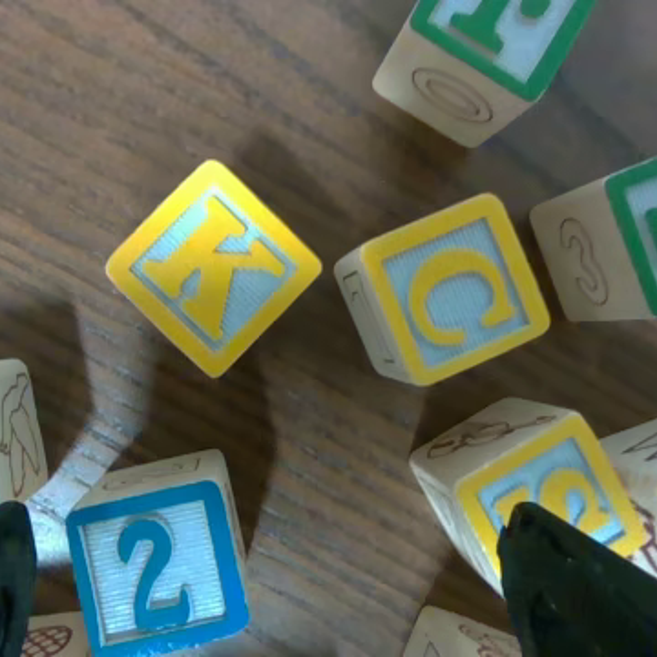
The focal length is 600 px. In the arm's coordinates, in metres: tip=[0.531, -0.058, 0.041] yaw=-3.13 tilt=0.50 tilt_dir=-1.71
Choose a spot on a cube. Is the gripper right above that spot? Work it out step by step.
Cube: at (156, 541)
Going straight down, the gripper lands at: (243, 481)
Gap right in the picture ≈ -0.018 m
Gap up in the picture ≈ -0.005 m
Picture right, in the arm's axes = (cos(yaw), sin(yaw)) = (cos(-3.13), sin(-3.13)) = (-1.000, -0.012)
Picture up, in the arm's axes = (-sin(yaw), cos(yaw)) = (0.012, -1.000)
Move = gap right × picture right + gap up × picture up = -0.018 × (-1.000, -0.012) + (-0.005) × (0.012, -1.000) = (0.018, 0.005) m
Goal = tip + move = (0.531, -0.058) + (0.018, 0.005) = (0.549, -0.053) m
Length of the move = √(0.018² + 0.005²) = 0.019 m
Lined up (within 0.02 m)? 0.019 < 0.02, so yes
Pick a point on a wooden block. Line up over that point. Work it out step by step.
Wooden block: at (438, 289)
Going straight down, the gripper lands at: (243, 481)
Gap right in the picture ≈ 0.034 m
Gap up in the picture ≈ 0.043 m
Picture right, in the arm's axes = (cos(yaw), sin(yaw)) = (cos(-3.13), sin(-3.13)) = (-1.000, -0.012)
Picture up, in the arm's axes = (-sin(yaw), cos(yaw)) = (0.012, -1.000)
Move = gap right × picture right + gap up × picture up = 0.034 × (-1.000, -0.012) + 0.043 × (0.012, -1.000) = (-0.033, -0.043) m
Goal = tip + move = (0.531, -0.058) + (-0.033, -0.043) = (0.498, -0.101) m
Length of the move = √((-0.033)² + (-0.043)²) = 0.054 m
Already lined up (within 0.02 m)? 0.054 ≥ 0.02, so no
